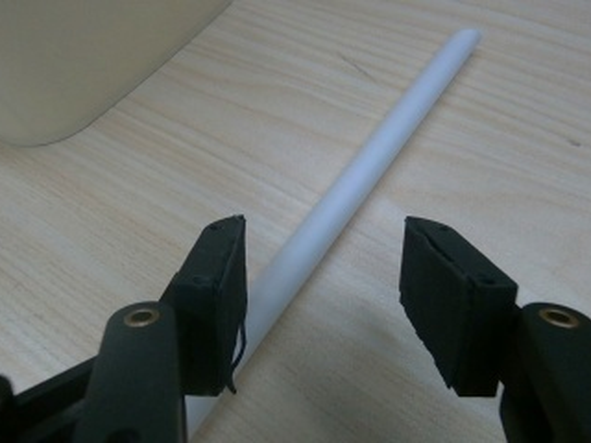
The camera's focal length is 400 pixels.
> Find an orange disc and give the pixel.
I don't see any orange disc in this image.
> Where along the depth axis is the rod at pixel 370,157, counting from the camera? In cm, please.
14.2 cm
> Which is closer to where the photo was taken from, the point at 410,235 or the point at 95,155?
the point at 410,235
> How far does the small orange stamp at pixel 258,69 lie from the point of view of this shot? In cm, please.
I can't spot any small orange stamp.
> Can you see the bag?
nope
